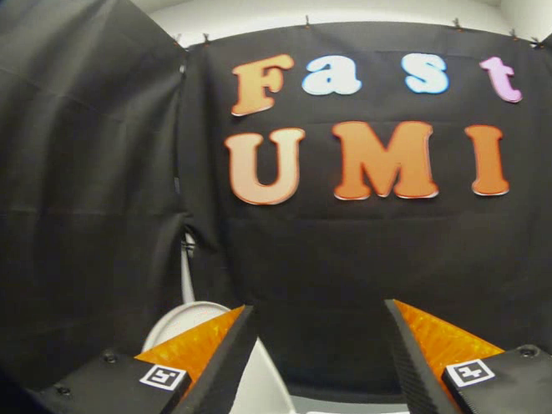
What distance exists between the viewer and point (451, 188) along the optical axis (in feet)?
2.769

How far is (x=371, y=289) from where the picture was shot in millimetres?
926

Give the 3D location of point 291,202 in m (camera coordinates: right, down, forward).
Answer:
(0.059, -0.020, 1.041)

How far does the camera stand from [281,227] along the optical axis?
1055 mm

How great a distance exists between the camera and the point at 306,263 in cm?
102.0

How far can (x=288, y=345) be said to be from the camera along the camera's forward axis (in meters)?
1.077

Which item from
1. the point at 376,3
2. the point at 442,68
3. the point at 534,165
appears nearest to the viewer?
the point at 534,165

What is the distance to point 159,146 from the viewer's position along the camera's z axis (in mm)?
1136

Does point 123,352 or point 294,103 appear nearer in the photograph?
point 123,352

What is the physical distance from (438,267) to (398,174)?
421 mm

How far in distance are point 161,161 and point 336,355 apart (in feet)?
4.001

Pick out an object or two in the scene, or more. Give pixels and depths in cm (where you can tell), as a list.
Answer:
- raised toilet lid [180, 321]
- black cloth wall [364, 262]: 93.5 cm

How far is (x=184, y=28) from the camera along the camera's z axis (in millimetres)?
1482

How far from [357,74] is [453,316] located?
1.215m

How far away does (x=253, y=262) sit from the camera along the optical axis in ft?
3.655

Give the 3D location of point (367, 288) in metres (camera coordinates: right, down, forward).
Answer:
(0.326, 0.350, 0.931)

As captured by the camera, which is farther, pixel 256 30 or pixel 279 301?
pixel 256 30

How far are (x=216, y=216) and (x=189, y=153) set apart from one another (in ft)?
1.171
